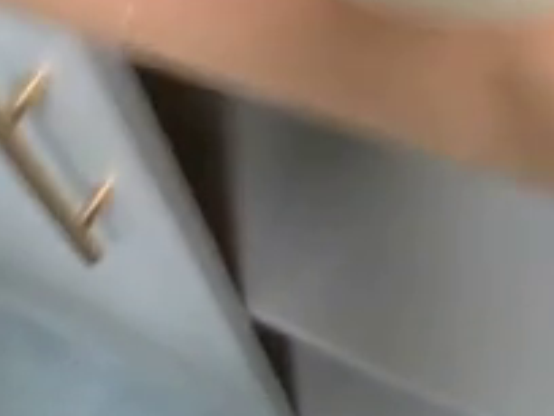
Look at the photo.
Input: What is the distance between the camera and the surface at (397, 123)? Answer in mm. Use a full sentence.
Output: The surface at (397, 123) is at a depth of 219 mm.
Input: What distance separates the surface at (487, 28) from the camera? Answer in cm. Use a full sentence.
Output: The z-distance from the camera to the surface at (487, 28) is 22.6 cm.
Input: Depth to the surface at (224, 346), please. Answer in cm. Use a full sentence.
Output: Looking through the camera, the surface at (224, 346) is about 61.3 cm away.
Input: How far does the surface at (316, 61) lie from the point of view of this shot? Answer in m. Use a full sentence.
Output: In camera coordinates, the surface at (316, 61) has a depth of 0.229 m.
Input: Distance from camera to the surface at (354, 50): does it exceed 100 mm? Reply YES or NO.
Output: YES
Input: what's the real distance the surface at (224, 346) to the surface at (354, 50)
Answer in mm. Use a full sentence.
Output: As the crow flies, the surface at (224, 346) to the surface at (354, 50) is 410 mm.
